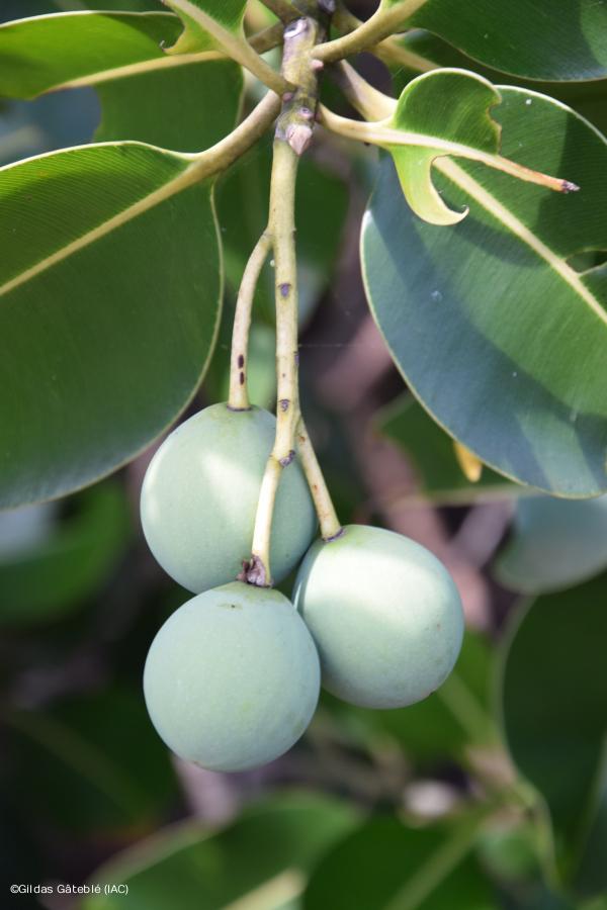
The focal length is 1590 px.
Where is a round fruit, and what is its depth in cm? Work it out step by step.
Position in the image: (220, 499)
Endpoints: (215, 586), (224, 404)
Size in the image = √((224 − 215)² + (586 − 404)²) = 182 px
Actual size ≈ 3.7 cm
Depth = focal length × actual size ÷ size in the image = 1590 × 3.7 ÷ 182 = 32.3 cm
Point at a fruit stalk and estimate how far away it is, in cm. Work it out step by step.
Position in the image: (286, 267)
Endpoints: (262, 586), (302, 16)
Size in the image = √((302 − 262)² + (586 − 16)²) = 571 px
Actual size ≈ 11.5 cm
Depth = focal length × actual size ÷ size in the image = 1590 × 11.5 ÷ 571 = 32.0 cm
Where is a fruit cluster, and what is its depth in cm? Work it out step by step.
Position in the image: (262, 634)
Endpoints: (159, 449), (368, 707)
Size in the image = √((368 − 159)² + (707 − 449)²) = 332 px
Actual size ≈ 6.6 cm
Depth = focal length × actual size ÷ size in the image = 1590 × 6.6 ÷ 332 = 31.6 cm
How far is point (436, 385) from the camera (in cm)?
35.8
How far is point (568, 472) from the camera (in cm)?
35.7
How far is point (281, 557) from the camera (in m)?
0.328
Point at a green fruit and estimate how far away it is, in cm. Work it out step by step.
Position in the image: (233, 678)
Endpoints: (202, 765), (263, 589)
Size in the image = √((263 − 202)² + (765 − 589)²) = 186 px
Actual size ≈ 3.6 cm
Depth = focal length × actual size ÷ size in the image = 1590 × 3.6 ÷ 186 = 30.8 cm
